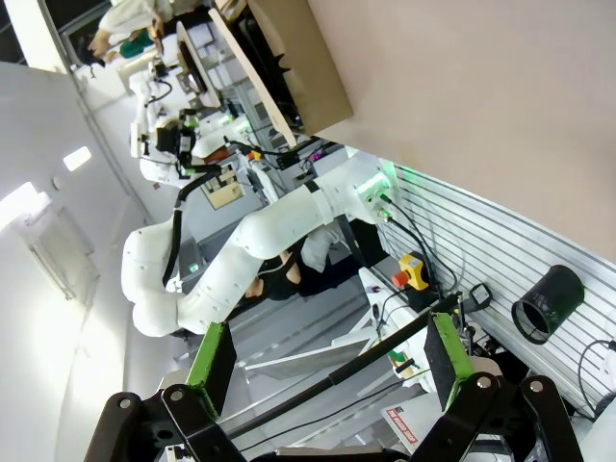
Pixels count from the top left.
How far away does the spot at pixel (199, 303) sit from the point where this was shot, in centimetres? 82.6 centimetres from the camera.
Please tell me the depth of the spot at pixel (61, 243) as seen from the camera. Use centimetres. It's 248.9 centimetres away.
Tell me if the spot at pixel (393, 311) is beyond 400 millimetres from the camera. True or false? true
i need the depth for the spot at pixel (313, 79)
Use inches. Estimated at 19.1 inches.
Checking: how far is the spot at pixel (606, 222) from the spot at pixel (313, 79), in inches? I get 16.7 inches.
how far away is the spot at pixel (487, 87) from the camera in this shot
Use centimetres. Looks like 25.9 centimetres.
